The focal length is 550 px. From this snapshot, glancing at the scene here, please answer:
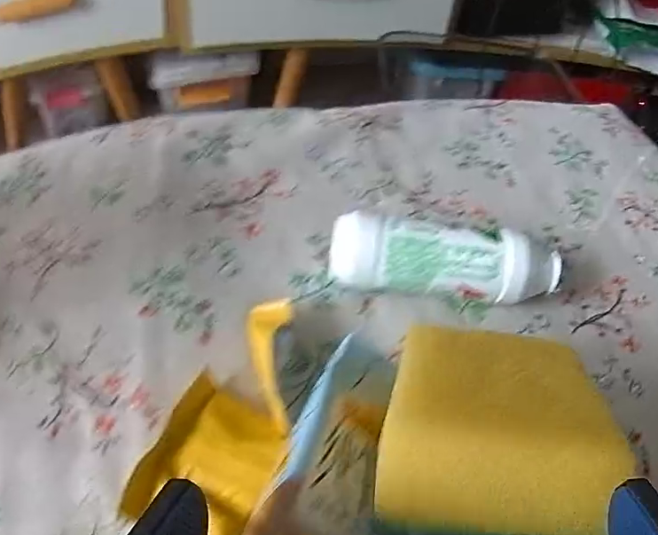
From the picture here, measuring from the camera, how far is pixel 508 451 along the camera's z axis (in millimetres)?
112

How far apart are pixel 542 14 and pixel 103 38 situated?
0.63 metres

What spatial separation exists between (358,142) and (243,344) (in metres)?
0.16

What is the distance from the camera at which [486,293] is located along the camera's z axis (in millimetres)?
245

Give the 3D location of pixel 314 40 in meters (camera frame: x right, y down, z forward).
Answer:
(-0.028, -0.311, 0.702)

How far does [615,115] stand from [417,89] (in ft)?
1.54

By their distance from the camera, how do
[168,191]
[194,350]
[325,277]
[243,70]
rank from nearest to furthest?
[194,350] → [325,277] → [168,191] → [243,70]

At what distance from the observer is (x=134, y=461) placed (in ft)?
0.64

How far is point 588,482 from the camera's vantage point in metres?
0.11

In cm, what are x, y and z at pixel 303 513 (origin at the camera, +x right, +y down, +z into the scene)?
(-0.7, 5.6, 11.5)

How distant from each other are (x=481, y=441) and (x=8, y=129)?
882 mm

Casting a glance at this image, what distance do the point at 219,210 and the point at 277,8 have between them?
0.48m

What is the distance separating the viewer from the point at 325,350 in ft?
0.78

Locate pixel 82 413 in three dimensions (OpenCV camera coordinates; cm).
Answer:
(-10.6, 5.8, 20.7)

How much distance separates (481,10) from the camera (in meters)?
0.70

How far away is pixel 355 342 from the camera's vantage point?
0.20m

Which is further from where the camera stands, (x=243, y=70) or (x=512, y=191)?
(x=243, y=70)

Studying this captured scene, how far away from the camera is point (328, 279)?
265mm

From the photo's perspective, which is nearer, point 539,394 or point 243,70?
point 539,394

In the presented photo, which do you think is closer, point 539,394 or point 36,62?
point 539,394

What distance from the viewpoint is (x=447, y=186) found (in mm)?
317

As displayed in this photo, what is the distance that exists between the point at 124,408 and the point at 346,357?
0.323 feet

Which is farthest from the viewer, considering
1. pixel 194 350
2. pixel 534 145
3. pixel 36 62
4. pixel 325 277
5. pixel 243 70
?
pixel 243 70
